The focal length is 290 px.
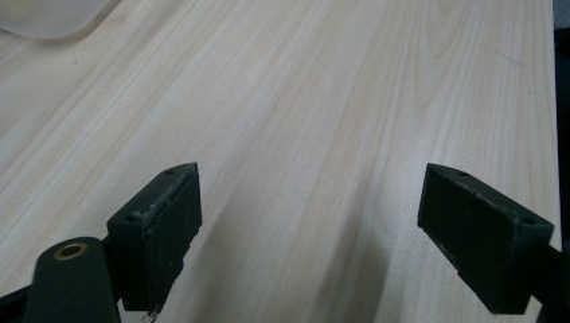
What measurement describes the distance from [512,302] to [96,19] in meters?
0.211

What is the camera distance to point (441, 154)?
0.457ft

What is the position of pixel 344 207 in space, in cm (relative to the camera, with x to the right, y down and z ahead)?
(2.5, 2.0, 12.4)

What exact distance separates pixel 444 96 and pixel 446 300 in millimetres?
101

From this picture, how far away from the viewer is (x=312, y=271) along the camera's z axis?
0.112m

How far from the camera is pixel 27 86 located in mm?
136

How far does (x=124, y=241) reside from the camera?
61 mm

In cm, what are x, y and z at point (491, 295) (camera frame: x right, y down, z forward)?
(4.9, 3.2, 6.9)

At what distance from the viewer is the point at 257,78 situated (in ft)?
0.492

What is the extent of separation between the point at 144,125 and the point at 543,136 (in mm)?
197

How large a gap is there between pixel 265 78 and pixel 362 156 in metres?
0.063

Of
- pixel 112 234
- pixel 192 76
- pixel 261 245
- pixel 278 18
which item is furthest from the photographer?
pixel 278 18

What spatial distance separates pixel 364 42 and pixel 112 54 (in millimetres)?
137

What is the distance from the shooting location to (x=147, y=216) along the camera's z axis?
63 mm

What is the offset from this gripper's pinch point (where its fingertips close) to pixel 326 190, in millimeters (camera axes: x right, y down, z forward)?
(8, 5, 13)

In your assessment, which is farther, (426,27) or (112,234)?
(426,27)

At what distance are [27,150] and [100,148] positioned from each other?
1.15 inches

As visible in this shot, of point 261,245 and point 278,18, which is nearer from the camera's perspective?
point 261,245

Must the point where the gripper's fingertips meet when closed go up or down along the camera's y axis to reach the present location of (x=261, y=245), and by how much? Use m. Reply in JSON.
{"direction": "down", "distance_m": 0.025}

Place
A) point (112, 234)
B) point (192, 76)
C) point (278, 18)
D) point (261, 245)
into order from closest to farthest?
point (112, 234) < point (261, 245) < point (192, 76) < point (278, 18)

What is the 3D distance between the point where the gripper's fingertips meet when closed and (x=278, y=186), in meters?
0.018

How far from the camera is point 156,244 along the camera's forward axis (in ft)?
0.213

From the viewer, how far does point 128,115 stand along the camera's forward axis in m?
0.134

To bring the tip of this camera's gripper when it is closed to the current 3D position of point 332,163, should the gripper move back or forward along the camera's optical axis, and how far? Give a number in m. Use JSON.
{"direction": "forward", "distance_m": 0.019}

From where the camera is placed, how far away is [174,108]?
0.453ft

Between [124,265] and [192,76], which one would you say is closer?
[124,265]

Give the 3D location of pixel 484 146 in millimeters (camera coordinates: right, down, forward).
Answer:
(99, -8, 143)
